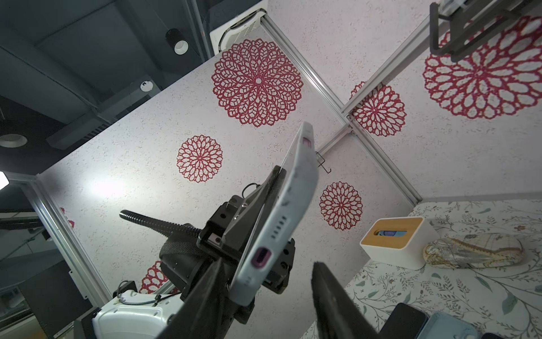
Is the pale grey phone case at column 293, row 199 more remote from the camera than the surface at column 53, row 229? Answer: No
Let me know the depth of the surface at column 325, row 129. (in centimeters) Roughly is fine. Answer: 78cm
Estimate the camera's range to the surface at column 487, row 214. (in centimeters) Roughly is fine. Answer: 45cm
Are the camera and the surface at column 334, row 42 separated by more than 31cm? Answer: Yes
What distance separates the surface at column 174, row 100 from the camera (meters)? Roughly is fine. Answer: 0.74m
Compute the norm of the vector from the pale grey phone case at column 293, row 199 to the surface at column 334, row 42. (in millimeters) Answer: 723mm
